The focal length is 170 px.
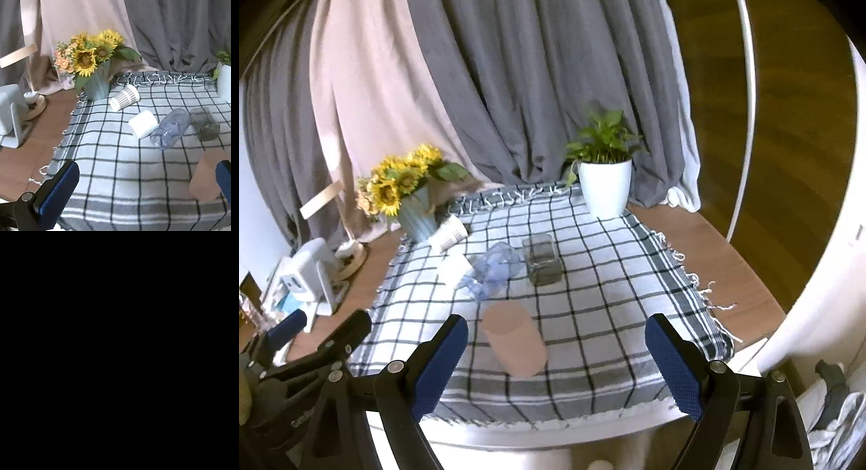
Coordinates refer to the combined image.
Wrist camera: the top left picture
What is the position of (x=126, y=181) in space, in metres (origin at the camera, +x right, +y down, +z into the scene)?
(0.020, 0.150, 0.362)

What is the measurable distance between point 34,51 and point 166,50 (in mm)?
545

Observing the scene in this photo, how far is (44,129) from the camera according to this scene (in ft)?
1.913

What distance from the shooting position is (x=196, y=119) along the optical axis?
1.615 feet

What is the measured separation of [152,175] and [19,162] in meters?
0.409

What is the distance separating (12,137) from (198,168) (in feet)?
1.922

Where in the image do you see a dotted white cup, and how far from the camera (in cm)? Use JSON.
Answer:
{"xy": [125, 97], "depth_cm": 57.8}

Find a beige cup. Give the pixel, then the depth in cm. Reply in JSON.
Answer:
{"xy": [206, 178], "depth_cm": 24.6}

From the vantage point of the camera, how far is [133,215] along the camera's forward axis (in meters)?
0.290

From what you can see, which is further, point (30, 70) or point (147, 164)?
point (30, 70)

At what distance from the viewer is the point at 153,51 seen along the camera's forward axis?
2.300 ft

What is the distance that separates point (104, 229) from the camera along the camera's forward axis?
313 millimetres

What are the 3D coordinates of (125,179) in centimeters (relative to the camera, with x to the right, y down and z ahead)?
(1.9, 14.9, 36.5)

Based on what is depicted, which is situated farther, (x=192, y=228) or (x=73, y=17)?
(x=73, y=17)

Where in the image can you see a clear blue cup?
[171,128]

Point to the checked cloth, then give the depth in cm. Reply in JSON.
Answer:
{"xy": [122, 147], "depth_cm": 45.0}

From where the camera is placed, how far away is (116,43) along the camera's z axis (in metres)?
0.579

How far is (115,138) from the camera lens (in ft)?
1.584

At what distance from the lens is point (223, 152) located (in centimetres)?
25.3

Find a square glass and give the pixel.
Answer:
(205, 124)

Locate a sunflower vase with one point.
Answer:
(95,71)

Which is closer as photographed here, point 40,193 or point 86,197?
point 40,193

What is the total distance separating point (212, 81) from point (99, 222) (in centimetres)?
71.3
